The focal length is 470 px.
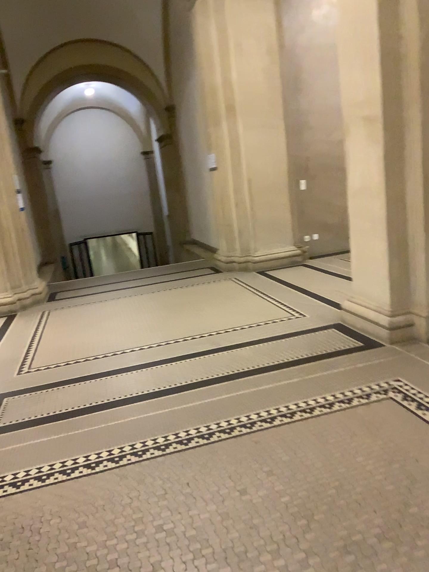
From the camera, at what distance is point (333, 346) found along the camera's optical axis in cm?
372

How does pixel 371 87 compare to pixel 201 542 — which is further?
pixel 371 87

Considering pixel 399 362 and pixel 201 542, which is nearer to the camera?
pixel 201 542

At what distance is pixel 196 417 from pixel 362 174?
2.26 meters

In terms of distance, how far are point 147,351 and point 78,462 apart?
67.0 inches

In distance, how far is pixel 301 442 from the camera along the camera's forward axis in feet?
8.09

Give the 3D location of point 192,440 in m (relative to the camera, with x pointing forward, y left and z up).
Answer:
(2.62, 0.12, -0.89)

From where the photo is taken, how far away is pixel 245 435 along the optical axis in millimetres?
2600

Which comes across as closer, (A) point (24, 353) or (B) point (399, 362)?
(B) point (399, 362)

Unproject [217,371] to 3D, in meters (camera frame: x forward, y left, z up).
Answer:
(3.57, -0.02, -0.69)

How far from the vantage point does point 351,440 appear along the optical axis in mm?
2438

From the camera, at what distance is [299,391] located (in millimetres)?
3062

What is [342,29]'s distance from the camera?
360 cm

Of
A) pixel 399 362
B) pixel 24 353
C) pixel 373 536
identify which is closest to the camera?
pixel 373 536

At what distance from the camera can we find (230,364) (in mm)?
3668

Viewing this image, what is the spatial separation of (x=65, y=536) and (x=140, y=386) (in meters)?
1.49

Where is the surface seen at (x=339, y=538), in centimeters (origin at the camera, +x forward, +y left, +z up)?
(180, -48, -99)

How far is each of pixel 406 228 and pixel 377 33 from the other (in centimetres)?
139

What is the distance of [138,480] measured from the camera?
231 centimetres

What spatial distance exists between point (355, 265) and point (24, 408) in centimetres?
283

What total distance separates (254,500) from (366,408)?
99 cm

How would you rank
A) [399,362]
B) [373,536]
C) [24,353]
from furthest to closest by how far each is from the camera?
[24,353], [399,362], [373,536]

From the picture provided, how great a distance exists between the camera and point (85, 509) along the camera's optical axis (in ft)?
7.05
